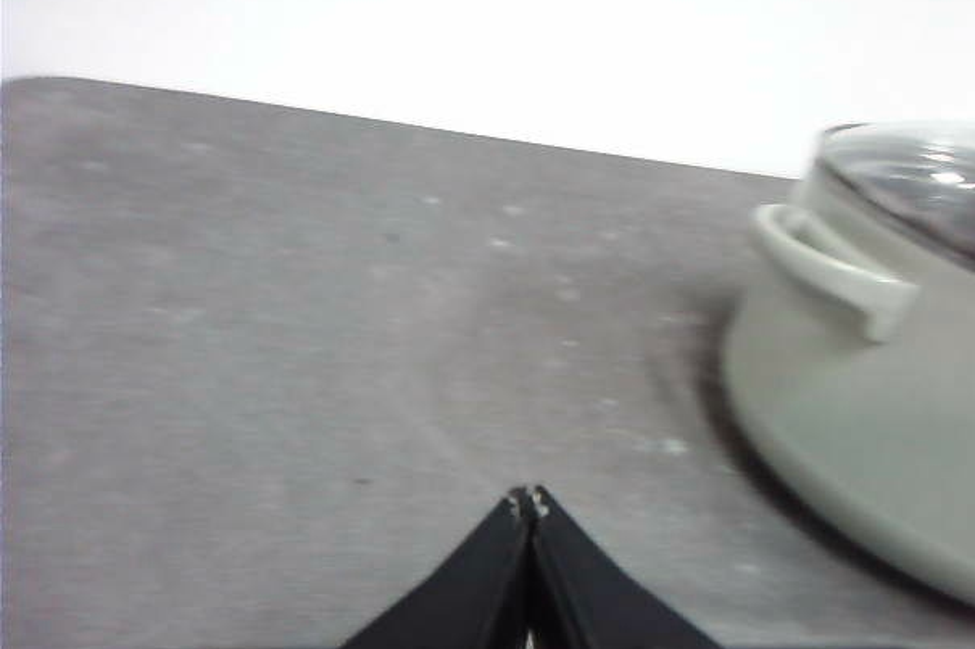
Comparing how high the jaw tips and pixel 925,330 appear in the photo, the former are lower.
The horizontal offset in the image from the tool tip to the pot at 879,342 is 5 inches to the right.
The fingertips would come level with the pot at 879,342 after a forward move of 6 inches.
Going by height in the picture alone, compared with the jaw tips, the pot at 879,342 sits higher.
